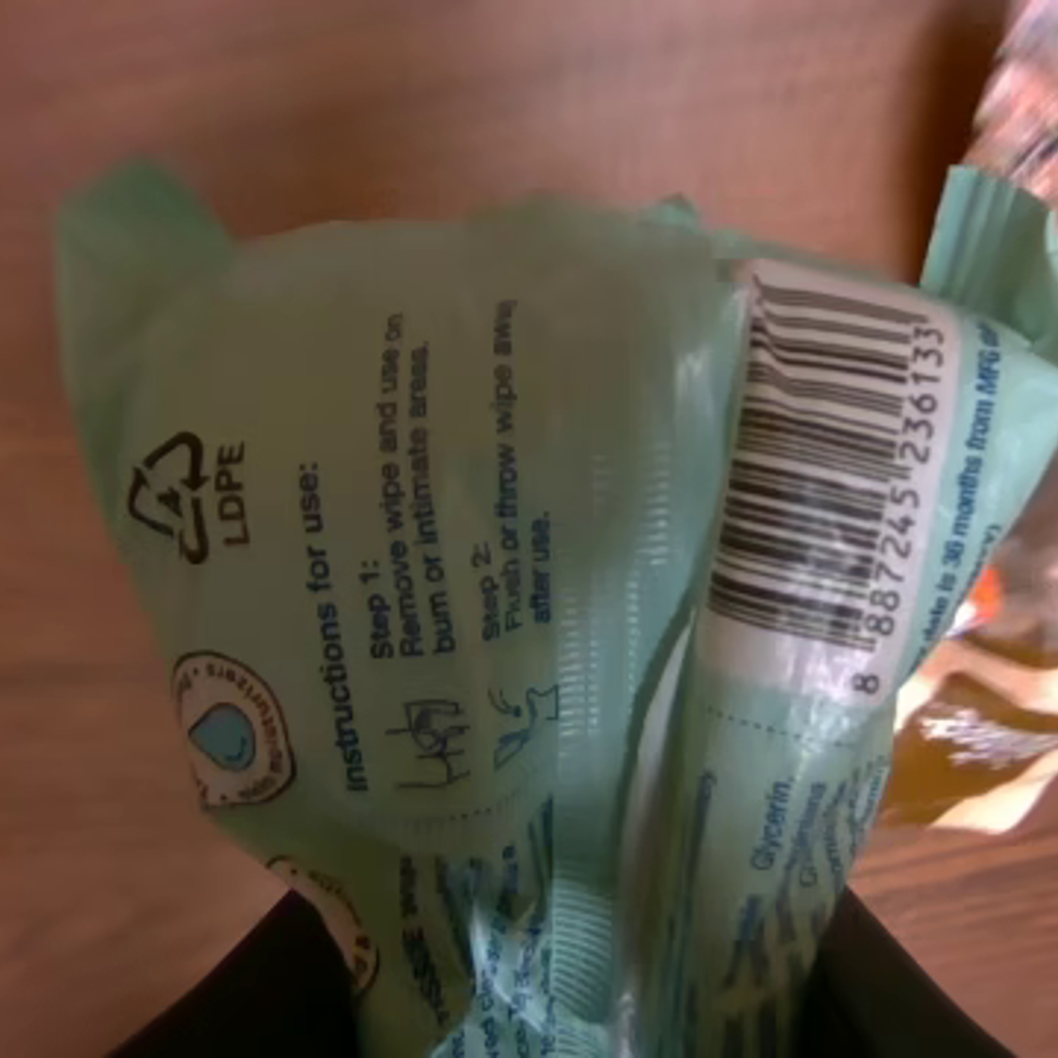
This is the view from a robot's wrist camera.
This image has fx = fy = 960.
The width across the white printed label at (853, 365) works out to 14 mm.
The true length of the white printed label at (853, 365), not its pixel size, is 28 mm.
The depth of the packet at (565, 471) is 62 mm.
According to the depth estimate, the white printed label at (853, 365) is 63 mm from the camera.
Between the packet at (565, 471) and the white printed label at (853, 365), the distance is 20 mm.
